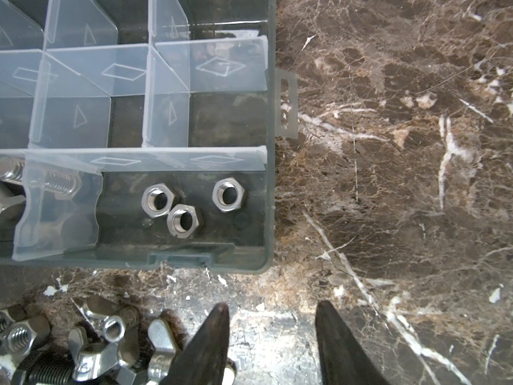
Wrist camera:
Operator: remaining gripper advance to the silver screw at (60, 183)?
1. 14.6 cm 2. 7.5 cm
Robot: 2
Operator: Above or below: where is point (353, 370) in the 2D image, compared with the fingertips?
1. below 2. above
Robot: 1
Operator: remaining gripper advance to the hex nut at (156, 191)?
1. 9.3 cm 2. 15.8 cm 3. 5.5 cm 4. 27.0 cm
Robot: 1
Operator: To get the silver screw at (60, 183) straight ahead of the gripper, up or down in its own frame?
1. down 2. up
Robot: 2
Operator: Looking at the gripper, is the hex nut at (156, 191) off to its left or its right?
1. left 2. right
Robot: 1
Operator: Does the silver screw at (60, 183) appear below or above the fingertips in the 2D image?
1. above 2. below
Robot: 1
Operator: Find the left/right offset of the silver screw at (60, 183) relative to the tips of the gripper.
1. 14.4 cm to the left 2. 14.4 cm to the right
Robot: 1
